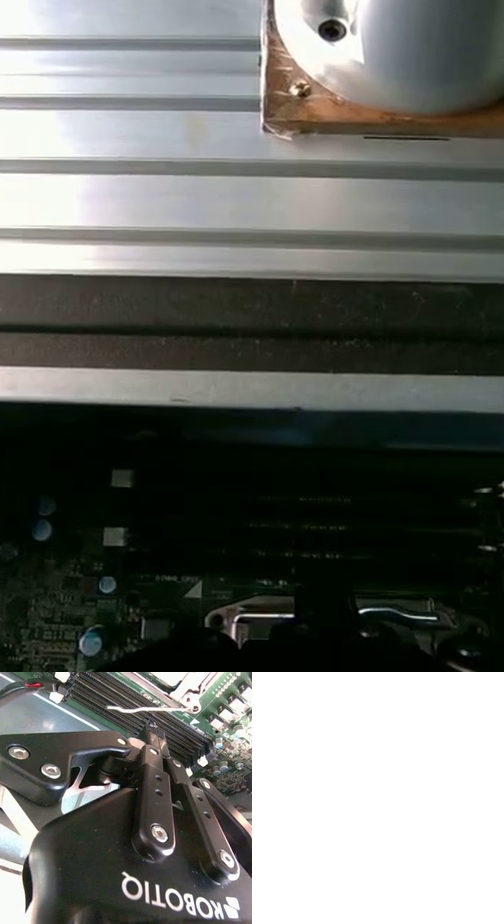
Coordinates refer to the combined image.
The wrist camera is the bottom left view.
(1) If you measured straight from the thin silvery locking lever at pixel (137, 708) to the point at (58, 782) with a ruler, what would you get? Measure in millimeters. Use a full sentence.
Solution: In the real scene, the thin silvery locking lever at pixel (137, 708) and the point at (58, 782) are separated by 133 millimeters, point to point.
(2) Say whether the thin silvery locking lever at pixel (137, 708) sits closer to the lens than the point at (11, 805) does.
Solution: no
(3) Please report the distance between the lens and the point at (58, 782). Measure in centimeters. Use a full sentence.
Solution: Measured from the camera, the point at (58, 782) is 6.8 centimeters away.
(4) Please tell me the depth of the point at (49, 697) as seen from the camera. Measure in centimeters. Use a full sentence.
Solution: In camera coordinates, the point at (49, 697) has a depth of 18.9 centimeters.
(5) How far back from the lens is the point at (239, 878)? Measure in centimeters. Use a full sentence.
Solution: Along the camera's viewing axis, the point at (239, 878) is 7.0 centimeters out.
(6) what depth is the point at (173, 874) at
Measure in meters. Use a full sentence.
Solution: Looking through the camera, the point at (173, 874) is about 0.060 meters away.
